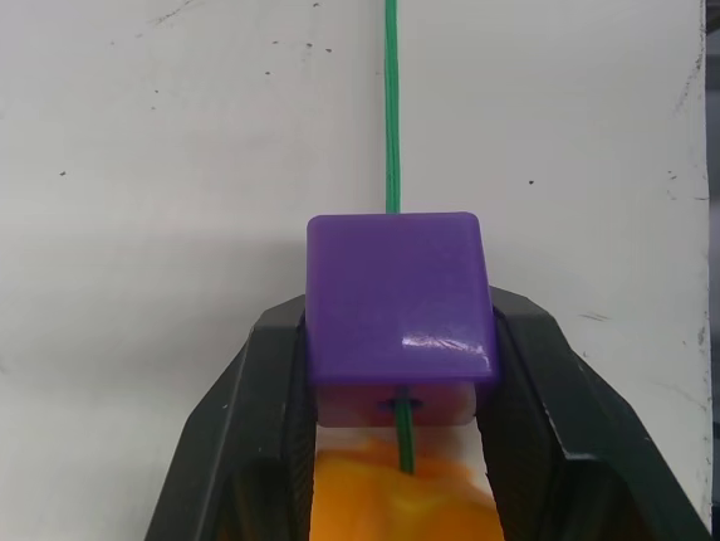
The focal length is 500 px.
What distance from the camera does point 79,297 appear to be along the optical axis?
0.377 ft

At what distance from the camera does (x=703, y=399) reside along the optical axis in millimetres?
105

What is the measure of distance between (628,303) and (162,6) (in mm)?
138

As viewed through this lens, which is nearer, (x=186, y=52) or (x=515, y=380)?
(x=515, y=380)

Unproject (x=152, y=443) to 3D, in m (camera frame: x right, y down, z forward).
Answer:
(-0.046, 0.039, 0.109)

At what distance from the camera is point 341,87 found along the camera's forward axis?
121 millimetres

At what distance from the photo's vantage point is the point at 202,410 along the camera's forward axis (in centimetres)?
6.7

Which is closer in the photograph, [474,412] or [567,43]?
[474,412]

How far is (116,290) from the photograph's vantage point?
11.5cm

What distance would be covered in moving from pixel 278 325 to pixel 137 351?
0.052m

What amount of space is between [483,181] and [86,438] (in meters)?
0.108

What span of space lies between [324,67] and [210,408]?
0.295 feet

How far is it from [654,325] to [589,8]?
79 mm

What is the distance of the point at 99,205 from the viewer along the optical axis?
0.392 ft

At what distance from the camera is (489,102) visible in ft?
0.391

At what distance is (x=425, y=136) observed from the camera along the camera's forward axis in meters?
0.118

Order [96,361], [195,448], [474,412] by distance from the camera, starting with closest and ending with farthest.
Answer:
[195,448]
[474,412]
[96,361]

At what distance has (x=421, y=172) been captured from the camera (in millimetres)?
116

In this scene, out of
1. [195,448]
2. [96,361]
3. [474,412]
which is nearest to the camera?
[195,448]

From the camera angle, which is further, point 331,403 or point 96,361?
point 96,361

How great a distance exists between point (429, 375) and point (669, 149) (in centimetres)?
8.7

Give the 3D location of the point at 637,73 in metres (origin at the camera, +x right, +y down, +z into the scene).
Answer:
(0.066, -0.047, 0.118)

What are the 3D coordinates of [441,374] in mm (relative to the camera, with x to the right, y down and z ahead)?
(12, 15, 71)
